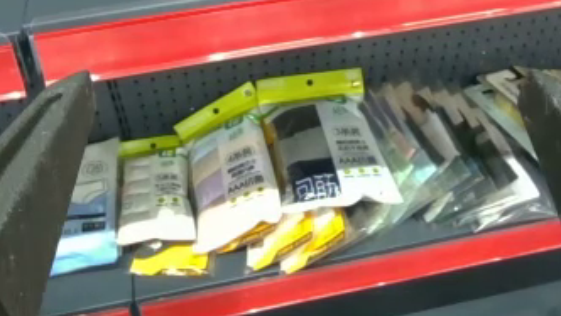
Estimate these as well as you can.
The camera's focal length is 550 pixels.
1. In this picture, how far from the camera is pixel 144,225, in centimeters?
70.8 cm
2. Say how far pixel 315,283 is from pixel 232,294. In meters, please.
0.103 m
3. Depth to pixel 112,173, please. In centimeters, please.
75.8 cm
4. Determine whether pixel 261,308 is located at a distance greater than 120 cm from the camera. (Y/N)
N
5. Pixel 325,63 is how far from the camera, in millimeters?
833 mm
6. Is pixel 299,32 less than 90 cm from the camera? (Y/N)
Y
